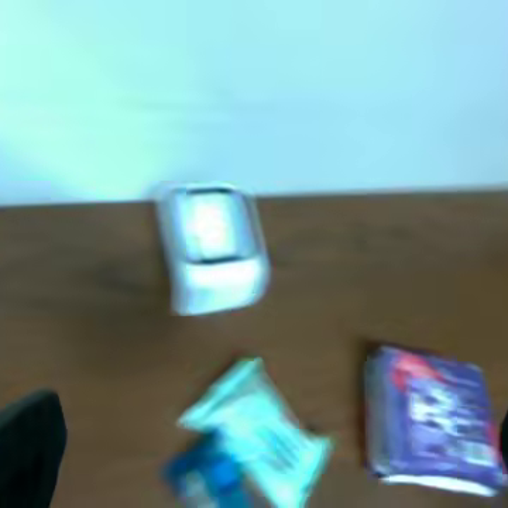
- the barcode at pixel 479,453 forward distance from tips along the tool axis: 24.0 cm
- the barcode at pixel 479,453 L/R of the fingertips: right
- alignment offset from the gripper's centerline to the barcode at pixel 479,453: 19.2 cm to the right and 29.3 cm down
